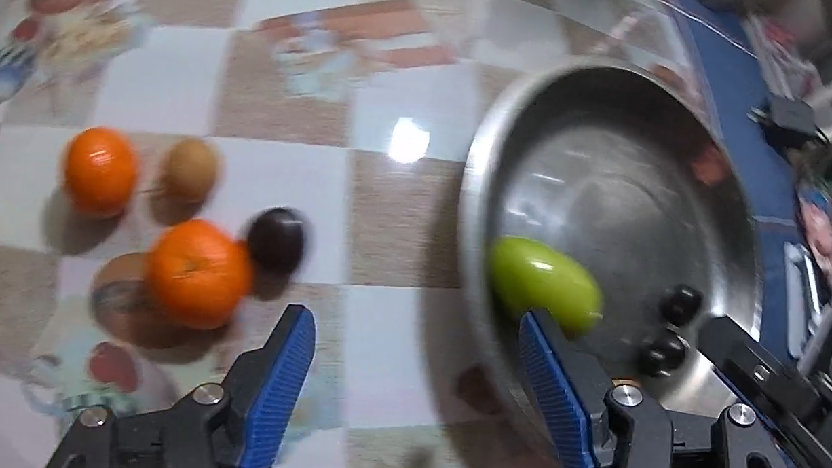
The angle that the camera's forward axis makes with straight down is 21°.
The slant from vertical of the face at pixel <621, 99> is 38°.
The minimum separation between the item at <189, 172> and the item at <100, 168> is 11 mm.
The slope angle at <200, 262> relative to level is 18°.
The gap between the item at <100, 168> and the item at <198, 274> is 25 mm.
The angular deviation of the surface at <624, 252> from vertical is 90°.
